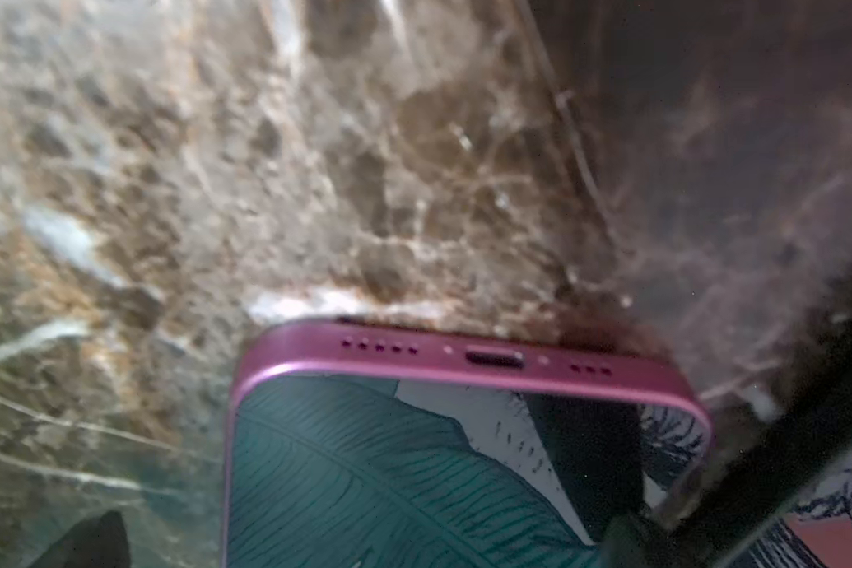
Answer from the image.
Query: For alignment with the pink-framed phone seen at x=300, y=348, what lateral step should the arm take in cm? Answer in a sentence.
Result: For the fingers to line up with the pink-framed phone seen at x=300, y=348, the hand should shift 0.8 centimeters left.
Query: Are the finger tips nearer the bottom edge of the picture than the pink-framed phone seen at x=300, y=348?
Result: Yes.
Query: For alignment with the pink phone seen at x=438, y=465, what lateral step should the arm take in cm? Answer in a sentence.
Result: For the fingers to line up with the pink phone seen at x=438, y=465, the hand should shift 1.2 centimeters right.
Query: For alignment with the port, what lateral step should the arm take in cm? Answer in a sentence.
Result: For the fingers to line up with the port, the hand should shift 1.8 centimeters right.
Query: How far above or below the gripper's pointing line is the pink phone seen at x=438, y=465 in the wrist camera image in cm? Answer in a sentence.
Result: In the gripper's frame, the pink phone seen at x=438, y=465 sits relative to its pointing line, up or down, at 1.9 centimeters up.
